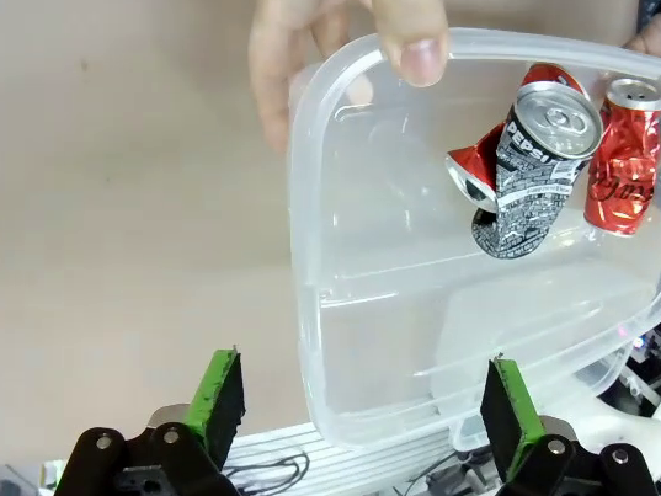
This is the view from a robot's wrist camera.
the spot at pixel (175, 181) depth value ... 358 mm
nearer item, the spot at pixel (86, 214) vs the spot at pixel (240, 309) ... the spot at pixel (86, 214)
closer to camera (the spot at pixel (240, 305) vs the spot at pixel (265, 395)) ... the spot at pixel (240, 305)
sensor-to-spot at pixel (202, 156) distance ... 359 mm
